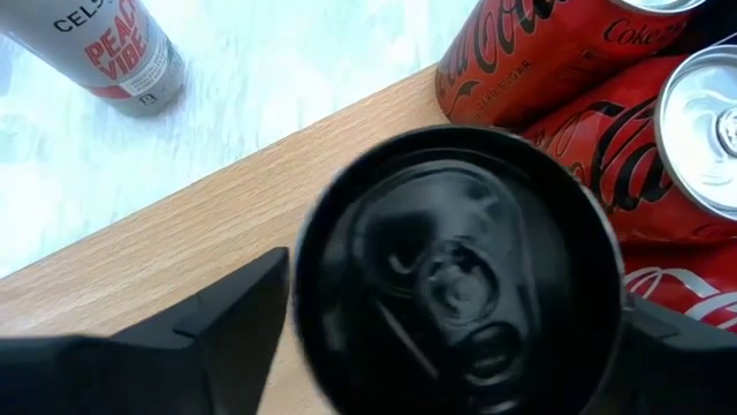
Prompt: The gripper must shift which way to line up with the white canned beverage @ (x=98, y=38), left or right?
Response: Left

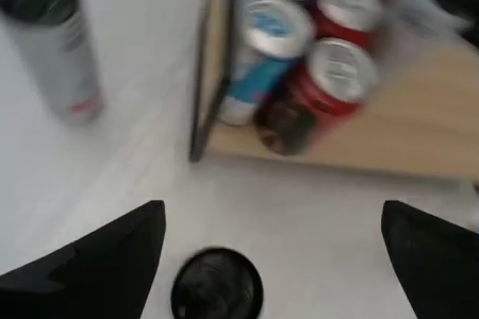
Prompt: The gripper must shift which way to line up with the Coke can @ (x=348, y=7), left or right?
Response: Right

